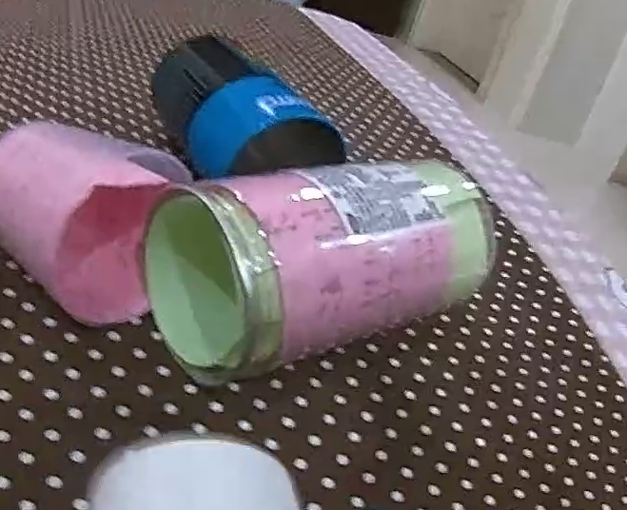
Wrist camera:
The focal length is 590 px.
Q1. Camera distance of the pink-and-green jar at pixel (x=316, y=264) (mm)? Answer "missing" if you can't see it.
A1. The pink-and-green jar at pixel (x=316, y=264) sits about 182 mm away.

Q2. Does the photo show a blue-and-black can?
A2. Yep.

Q3. Which one is deeper in the image, the pink cup at pixel (x=59, y=216) or point (x=452, y=271)? Answer "missing" if you can't see it.
A3. Point (x=452, y=271) lies farther out.

Q4. distance point (x=482, y=442) and point (x=392, y=99)
Answer in mm.
A4. Roughly 354 mm.

